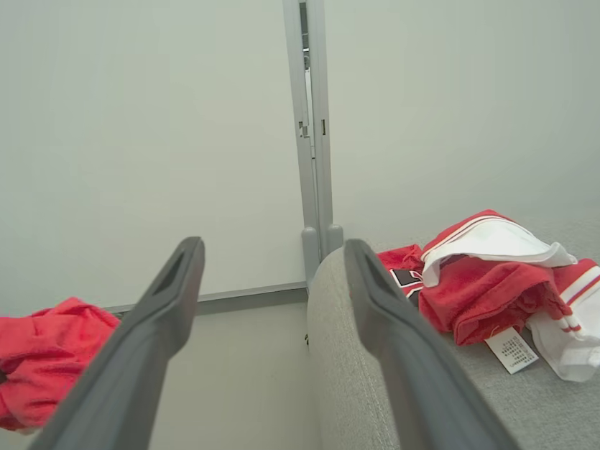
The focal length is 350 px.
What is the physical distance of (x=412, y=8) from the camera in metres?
0.742

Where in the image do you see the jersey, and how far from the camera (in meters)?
(491, 292), 0.286 meters

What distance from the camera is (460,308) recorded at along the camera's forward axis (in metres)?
0.308

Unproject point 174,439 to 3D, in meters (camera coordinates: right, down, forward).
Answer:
(-0.237, 0.408, 0.644)

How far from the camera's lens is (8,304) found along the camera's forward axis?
0.868 metres

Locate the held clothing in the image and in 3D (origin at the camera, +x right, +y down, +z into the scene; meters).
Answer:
(31, 357), at (-0.204, 0.102, 0.246)

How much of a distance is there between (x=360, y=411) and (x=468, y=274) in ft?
0.510

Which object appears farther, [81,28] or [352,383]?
[81,28]

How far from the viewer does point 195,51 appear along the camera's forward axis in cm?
71.0

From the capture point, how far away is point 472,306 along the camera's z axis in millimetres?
303

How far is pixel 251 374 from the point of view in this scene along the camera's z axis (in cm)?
77.8

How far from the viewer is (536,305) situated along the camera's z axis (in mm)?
304

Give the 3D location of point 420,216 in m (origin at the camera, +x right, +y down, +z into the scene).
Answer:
(0.299, -0.020, 0.925)

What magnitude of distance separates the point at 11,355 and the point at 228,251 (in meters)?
0.662

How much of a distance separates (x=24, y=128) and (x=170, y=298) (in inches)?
34.99

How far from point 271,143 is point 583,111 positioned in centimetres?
73.1

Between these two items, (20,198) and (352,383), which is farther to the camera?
(20,198)

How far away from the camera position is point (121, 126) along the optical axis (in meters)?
0.743

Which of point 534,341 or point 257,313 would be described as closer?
point 534,341
